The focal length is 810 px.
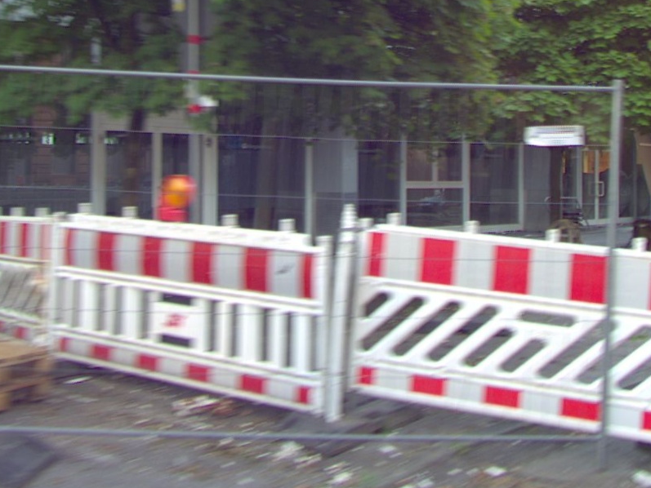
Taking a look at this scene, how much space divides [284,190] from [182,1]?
9.65m

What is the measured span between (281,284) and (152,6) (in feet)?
8.83

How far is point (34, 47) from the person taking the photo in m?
6.52

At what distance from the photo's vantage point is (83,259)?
543cm

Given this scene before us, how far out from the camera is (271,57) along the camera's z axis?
21.3ft

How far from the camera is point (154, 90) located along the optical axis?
233 inches

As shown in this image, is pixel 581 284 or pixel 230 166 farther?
pixel 230 166

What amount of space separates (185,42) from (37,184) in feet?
21.4

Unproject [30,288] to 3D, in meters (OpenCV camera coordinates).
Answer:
(-2.16, 0.32, 5.83)

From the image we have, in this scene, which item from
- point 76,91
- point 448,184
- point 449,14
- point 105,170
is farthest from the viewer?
point 448,184

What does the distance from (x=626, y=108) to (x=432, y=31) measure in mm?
3494

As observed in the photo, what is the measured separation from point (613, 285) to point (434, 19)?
17.9 ft

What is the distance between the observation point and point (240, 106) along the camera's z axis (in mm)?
6445

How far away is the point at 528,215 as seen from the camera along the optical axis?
2067 cm

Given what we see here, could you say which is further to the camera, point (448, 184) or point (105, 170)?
point (448, 184)

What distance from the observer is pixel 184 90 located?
592 cm

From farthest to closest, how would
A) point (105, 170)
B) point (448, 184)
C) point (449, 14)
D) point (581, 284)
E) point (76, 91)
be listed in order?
point (448, 184), point (105, 170), point (581, 284), point (449, 14), point (76, 91)

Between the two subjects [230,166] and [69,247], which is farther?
[230,166]

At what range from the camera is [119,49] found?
22.0ft

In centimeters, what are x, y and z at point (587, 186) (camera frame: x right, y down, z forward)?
(779, -171, 2517)

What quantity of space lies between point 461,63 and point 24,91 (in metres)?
3.51

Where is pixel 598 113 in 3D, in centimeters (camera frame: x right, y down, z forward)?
(310, -145, 955)

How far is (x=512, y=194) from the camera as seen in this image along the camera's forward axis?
2075cm
